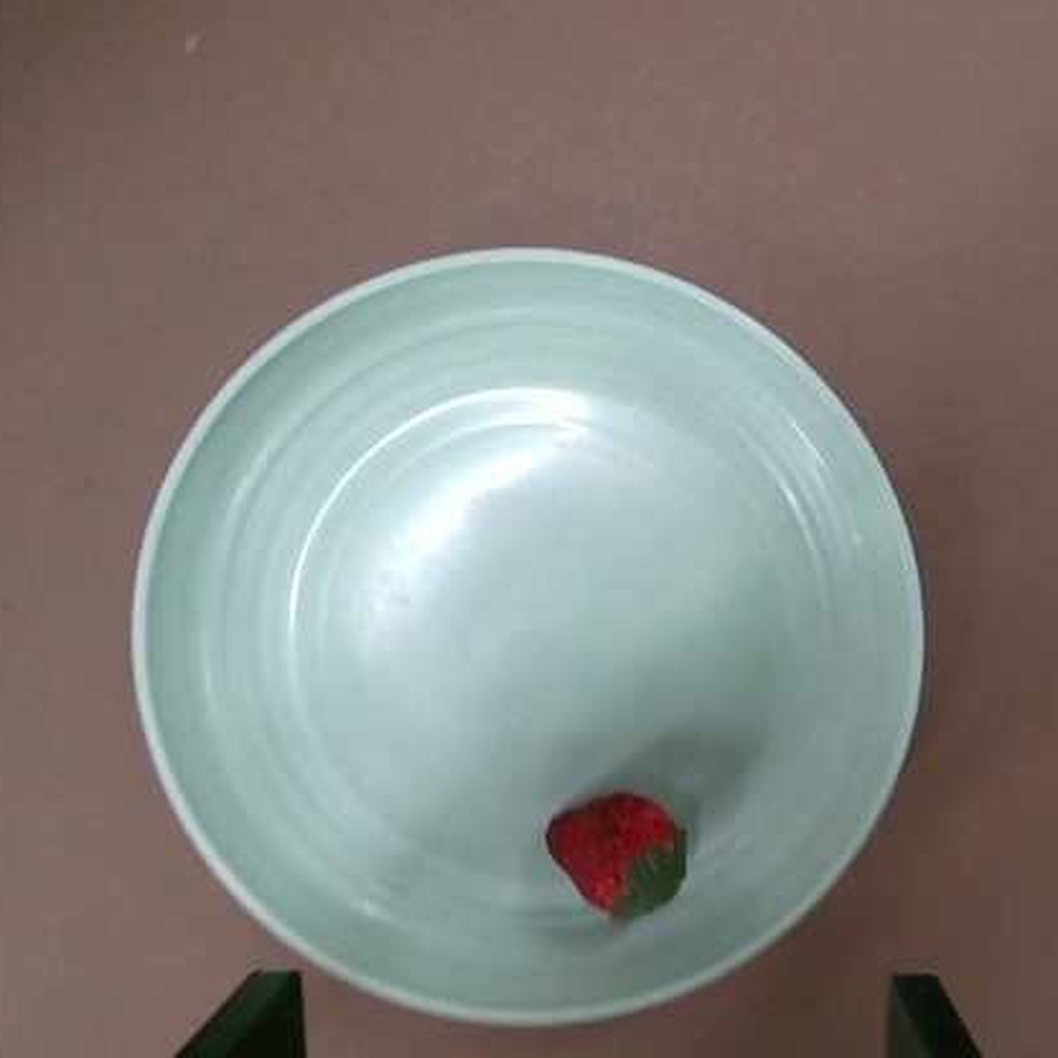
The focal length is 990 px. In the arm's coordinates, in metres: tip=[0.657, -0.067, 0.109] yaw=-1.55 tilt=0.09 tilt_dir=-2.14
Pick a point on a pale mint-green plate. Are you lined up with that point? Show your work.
Pale mint-green plate: at (527, 540)
Spot straight below the gripper: (594, 804)
Gap right in the picture ≈ -0.017 m
Gap up in the picture ≈ 0.069 m
Picture right, in the arm's axes = (cos(yaw), sin(yaw)) = (cos(-1.55), sin(-1.55)) = (0.021, -1.000)
Picture up, in the arm's axes = (-sin(yaw), cos(yaw)) = (1.000, 0.021)
Move = gap right · picture right + gap up · picture up = -0.017 · (0.021, -1.000) + 0.069 · (1.000, 0.021) = (0.069, 0.018) m
New position = tip + move = (0.657, -0.067) + (0.069, 0.018) = (0.726, -0.049) m
Distance to move = √(0.069² + 0.018²) = 0.071 m
Lined up (within 0.02 m)? 0.071 ≥ 0.02, so no
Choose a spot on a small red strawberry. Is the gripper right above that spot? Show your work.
Small red strawberry: at (616, 845)
Spot straight below the gripper: (594, 804)
Gap right in the picture ≈ 0.005 m
Gap up in the picture ≈ -0.008 m
Picture right, in the arm's axes = (cos(yaw), sin(yaw)) = (cos(-1.55), sin(-1.55)) = (0.021, -1.000)
Picture up, in the arm's axes = (-sin(yaw), cos(yaw)) = (1.000, 0.021)
Move = gap right · picture right + gap up · picture up = 0.005 · (0.021, -1.000) + (-0.008) · (1.000, 0.021) = (-0.008, -0.005) m
New position = tip + move = (0.657, -0.067) + (-0.008, -0.005) = (0.649, -0.072) m
Distance to move = √((-0.008)² + (-0.005)²) = 0.009 m
Lined up (within 0.02 m)? 0.009 < 0.02, so yes
